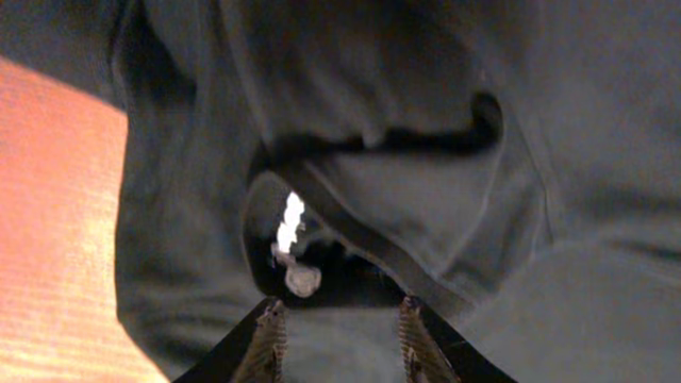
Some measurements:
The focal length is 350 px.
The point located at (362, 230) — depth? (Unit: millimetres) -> roughly 171 millimeters
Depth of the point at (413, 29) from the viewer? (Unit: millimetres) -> roughly 147 millimeters
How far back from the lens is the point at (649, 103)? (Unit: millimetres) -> roughly 171 millimeters
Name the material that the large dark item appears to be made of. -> Cloth
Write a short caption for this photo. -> Rumpled dark fabric below a gripper
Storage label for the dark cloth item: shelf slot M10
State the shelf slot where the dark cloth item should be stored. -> The dark cloth item should go in shelf slot M10.
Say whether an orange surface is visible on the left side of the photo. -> Yes, it is
